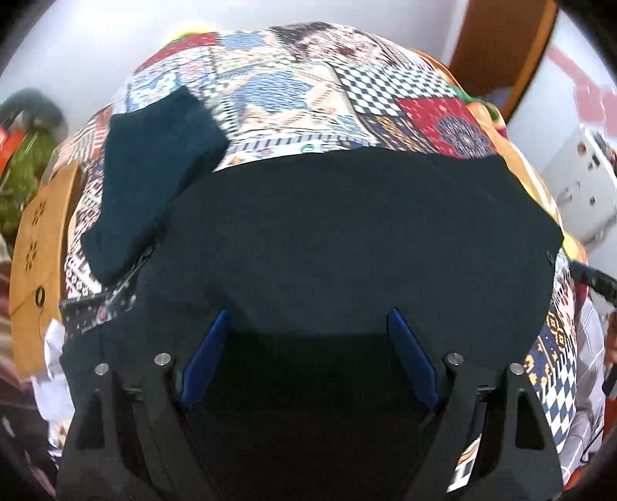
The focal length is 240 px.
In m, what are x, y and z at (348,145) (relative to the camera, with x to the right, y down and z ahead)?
(0.038, -0.101, 0.214)

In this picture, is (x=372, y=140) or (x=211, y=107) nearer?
(x=372, y=140)

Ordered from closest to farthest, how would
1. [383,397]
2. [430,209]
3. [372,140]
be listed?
[383,397]
[430,209]
[372,140]

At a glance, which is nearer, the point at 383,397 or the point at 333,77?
the point at 383,397

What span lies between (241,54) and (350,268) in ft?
1.804

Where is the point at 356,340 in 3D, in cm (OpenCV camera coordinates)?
(2.4, 4.7, 11.3)

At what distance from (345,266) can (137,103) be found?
1.842ft

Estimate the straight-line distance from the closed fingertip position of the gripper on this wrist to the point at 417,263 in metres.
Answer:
0.072

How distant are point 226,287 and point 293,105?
23.6cm

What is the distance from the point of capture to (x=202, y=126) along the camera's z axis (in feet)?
0.786

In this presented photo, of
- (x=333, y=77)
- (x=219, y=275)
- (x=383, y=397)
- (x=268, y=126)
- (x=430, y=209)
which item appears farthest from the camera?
(x=333, y=77)

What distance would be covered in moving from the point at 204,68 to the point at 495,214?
57.7cm

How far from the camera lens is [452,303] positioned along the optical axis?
124mm

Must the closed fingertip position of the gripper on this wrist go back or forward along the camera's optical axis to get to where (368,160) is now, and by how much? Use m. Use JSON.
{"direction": "forward", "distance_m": 0.045}

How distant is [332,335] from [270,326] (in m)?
0.032

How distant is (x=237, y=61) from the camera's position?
15.04 inches

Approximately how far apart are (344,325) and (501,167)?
14.04 inches

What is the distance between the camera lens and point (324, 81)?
28.0 centimetres

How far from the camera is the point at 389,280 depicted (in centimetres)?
13.0

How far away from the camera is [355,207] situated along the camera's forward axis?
0.498ft

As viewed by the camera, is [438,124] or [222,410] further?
[438,124]

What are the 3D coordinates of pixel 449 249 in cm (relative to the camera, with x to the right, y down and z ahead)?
(9.6, 0.1, 14.4)

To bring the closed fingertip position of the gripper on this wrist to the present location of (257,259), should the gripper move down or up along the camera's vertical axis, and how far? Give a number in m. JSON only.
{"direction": "up", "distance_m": 0.028}

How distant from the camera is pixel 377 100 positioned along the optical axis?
300 mm

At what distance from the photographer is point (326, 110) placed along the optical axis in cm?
26.3

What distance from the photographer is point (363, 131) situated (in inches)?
10.08

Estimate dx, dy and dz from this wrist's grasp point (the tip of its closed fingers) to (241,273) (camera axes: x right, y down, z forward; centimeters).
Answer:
(-3.9, -2.0, 0.1)
